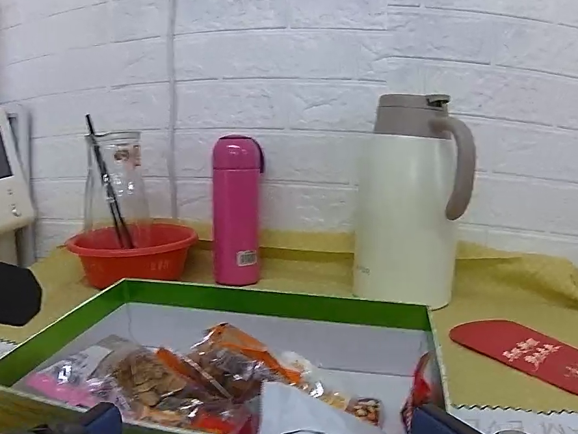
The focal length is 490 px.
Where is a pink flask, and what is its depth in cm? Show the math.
Position in the image: (238, 210)
Endpoints: (212, 210), (260, 210)
Apparent span = 260 - 212 = 48 px
Real span ~ 6.6 cm
Depth = focal length * real span / apparent span = 490 * 6.6 / 48 = 67.4 cm
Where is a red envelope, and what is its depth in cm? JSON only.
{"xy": [553, 363], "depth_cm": 43.0}
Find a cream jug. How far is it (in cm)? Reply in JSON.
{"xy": [407, 203], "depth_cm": 55.4}
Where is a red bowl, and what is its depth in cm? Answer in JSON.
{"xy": [131, 252], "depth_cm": 59.4}
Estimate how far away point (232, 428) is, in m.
0.266
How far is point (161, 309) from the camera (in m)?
0.456
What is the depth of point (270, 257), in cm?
73.9
